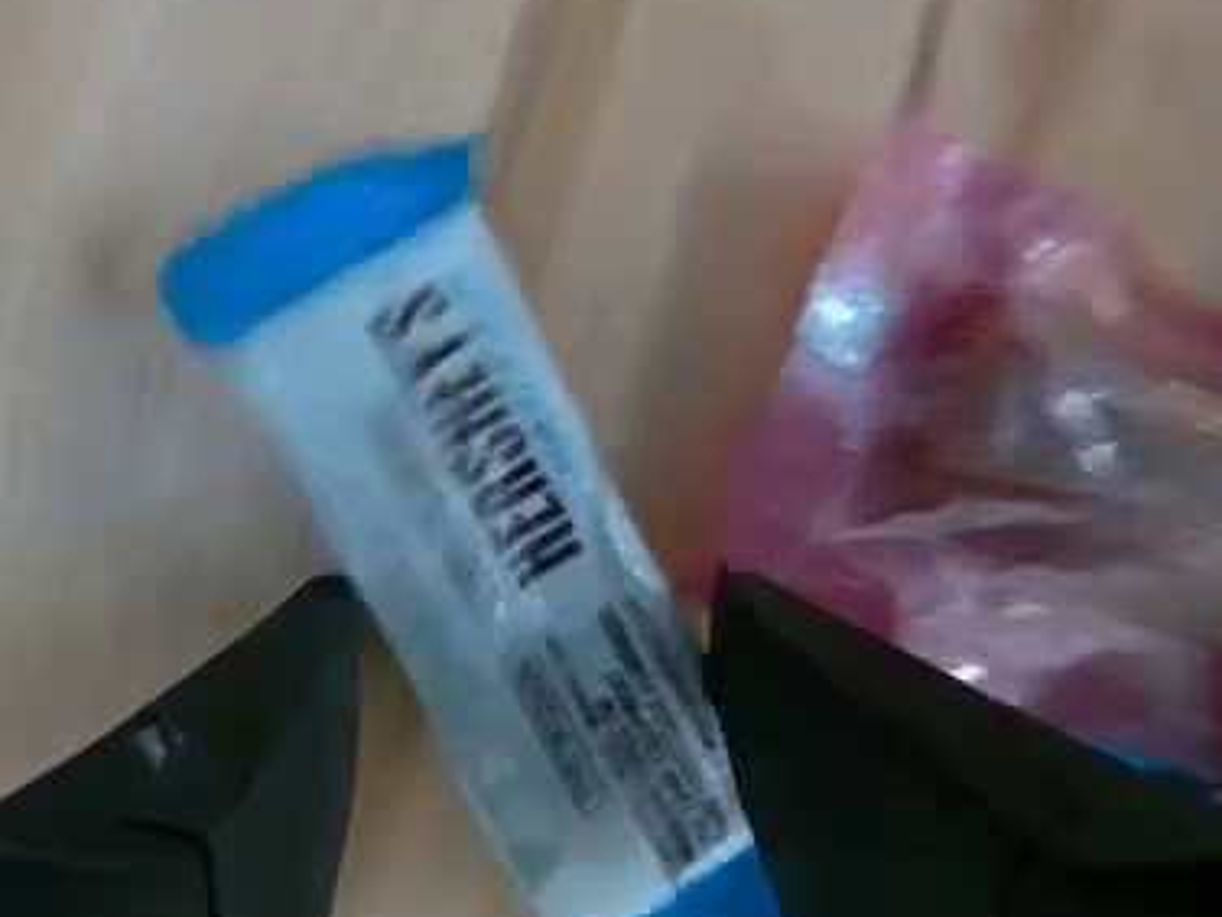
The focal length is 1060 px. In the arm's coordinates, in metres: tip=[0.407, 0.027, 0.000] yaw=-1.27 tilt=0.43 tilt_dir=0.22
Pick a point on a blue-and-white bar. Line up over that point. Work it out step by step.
Blue-and-white bar: at (485, 577)
Going straight down, the gripper lands at: (568, 635)
Error right in the picture ≈ -0.008 m
Error up in the picture ≈ 0.007 m
Picture right, in the arm's axes = (cos(yaw), sin(yaw)) = (cos(-1.27), sin(-1.27)) = (0.296, -0.955)
Picture up, in the arm's axes = (-sin(yaw), cos(yaw)) = (0.955, 0.296)
Move = error right * picture right + error up * picture up = -0.008 * (0.296, -0.955) + 0.007 * (0.955, 0.296) = (0.004, 0.010) m
Target = tip + move = (0.407, 0.027) + (0.004, 0.010) = (0.411, 0.037) m
Length of the move = sqrt(0.004^2 + 0.010^2) = 0.011 m
Already lined up (within 0.02 m)? 0.011 < 0.02, so yes
